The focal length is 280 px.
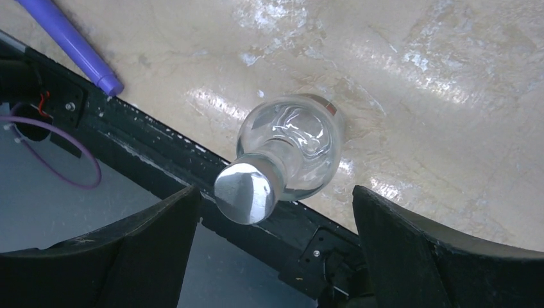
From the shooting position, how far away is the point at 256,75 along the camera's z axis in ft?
1.20

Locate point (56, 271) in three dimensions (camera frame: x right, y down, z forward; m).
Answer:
(-0.043, 0.022, 0.054)

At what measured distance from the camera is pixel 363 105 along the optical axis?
343 mm

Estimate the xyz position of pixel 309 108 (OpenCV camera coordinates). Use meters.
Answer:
(0.026, -0.040, 0.223)

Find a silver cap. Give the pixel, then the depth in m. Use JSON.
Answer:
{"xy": [247, 193], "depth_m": 0.138}

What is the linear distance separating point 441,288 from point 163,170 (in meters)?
0.42

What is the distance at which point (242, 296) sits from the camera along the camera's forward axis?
0.45 meters

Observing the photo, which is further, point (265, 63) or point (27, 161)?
point (27, 161)

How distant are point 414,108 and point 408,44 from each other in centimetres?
7.3

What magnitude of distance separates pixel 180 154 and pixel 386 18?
32.8 centimetres

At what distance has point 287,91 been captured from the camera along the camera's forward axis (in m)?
0.36

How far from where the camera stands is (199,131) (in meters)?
0.41

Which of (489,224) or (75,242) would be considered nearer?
(75,242)

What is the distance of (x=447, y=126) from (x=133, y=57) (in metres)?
0.43

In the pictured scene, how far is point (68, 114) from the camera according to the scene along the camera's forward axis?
1.461 ft

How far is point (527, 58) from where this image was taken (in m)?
0.29

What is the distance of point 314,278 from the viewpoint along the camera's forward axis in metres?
0.40

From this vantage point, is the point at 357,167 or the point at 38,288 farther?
the point at 357,167
